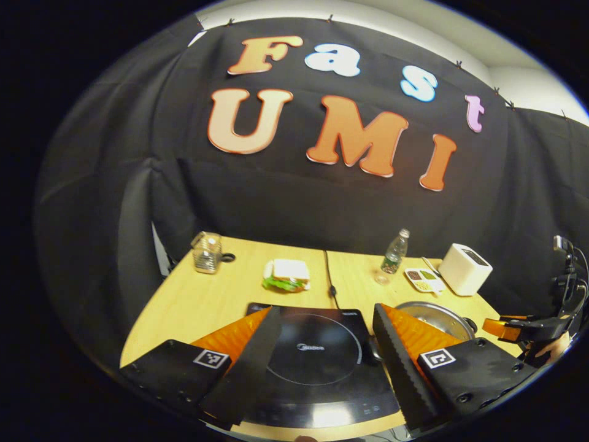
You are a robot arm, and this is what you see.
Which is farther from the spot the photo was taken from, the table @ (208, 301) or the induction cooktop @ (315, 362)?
The table is deeper.

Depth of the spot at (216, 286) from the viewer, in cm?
Depth: 42.3 centimetres.

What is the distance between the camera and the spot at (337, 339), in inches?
Close to 10.9 inches.

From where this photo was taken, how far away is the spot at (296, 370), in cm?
The spot at (296, 370) sits about 20.9 centimetres away.

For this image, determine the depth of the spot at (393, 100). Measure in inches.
I'd estimate 21.1 inches.

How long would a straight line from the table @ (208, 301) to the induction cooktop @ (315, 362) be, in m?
I'd say 0.265 metres.

